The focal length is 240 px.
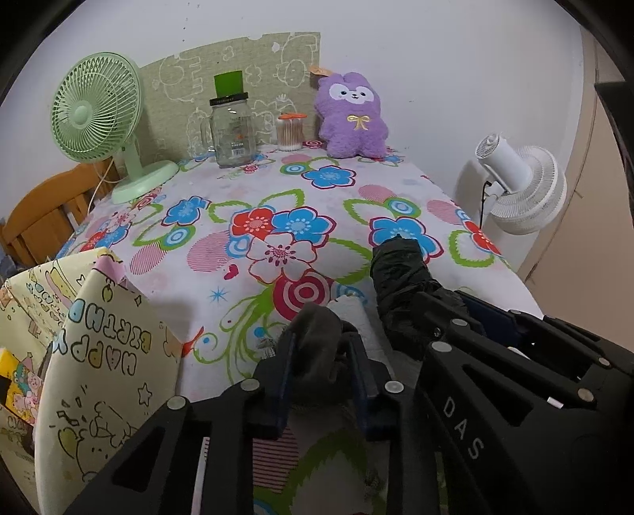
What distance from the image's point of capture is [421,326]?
122 mm

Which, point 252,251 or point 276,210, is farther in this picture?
point 276,210

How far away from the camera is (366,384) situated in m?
0.078

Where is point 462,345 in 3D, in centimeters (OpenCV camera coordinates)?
(5.2, 2.5, 7.6)

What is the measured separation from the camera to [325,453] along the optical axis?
11.2 cm

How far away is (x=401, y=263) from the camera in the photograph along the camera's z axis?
0.546 feet

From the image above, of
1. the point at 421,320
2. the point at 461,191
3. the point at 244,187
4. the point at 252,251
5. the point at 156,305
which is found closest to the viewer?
the point at 421,320

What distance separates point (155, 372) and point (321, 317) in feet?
0.338

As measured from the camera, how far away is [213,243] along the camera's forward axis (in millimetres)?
242

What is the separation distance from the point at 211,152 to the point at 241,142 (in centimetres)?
17.9

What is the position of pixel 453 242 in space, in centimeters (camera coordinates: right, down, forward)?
(14.9, -3.9, 24.1)

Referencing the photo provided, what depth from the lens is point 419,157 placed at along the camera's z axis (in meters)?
0.576

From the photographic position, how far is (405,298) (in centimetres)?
14.7

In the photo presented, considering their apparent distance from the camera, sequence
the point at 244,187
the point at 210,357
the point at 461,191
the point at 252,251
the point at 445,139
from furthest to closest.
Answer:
the point at 461,191
the point at 445,139
the point at 244,187
the point at 252,251
the point at 210,357

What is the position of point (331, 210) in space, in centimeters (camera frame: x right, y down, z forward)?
(1.5, -7.9, 28.1)

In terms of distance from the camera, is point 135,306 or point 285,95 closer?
point 135,306

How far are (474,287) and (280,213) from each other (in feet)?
0.737

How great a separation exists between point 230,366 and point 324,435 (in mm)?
76

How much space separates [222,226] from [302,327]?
0.629ft

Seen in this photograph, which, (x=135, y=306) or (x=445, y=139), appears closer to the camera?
(x=135, y=306)

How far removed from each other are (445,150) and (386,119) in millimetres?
206

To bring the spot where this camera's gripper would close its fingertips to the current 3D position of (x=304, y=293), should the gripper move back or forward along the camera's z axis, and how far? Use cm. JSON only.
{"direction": "forward", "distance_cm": 6.3}

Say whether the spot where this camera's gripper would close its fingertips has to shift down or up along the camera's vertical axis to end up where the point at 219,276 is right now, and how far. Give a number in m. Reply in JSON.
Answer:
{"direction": "up", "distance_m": 0.036}

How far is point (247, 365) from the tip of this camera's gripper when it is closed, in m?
0.057

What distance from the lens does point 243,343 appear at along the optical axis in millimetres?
162

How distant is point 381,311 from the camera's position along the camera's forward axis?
155mm

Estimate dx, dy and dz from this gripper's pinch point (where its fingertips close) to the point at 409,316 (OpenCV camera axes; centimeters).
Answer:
(5.3, -1.2, 0.5)
